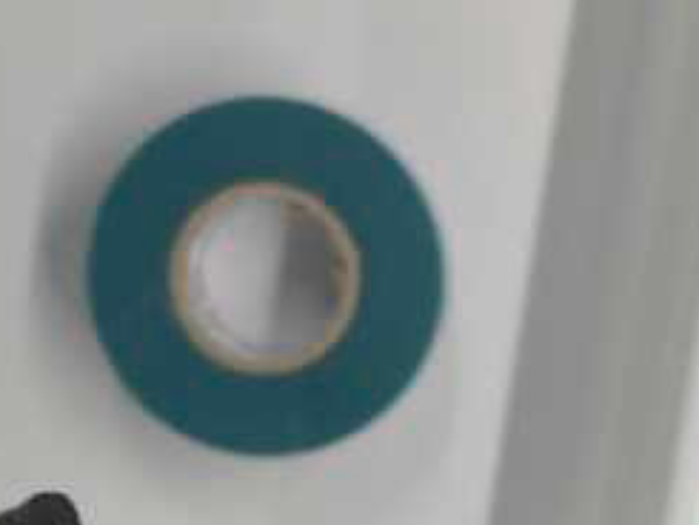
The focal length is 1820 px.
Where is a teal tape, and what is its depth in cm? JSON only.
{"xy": [292, 144], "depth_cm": 35.2}
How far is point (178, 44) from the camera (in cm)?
37.0
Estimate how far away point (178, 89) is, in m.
0.371
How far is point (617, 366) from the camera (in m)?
0.365
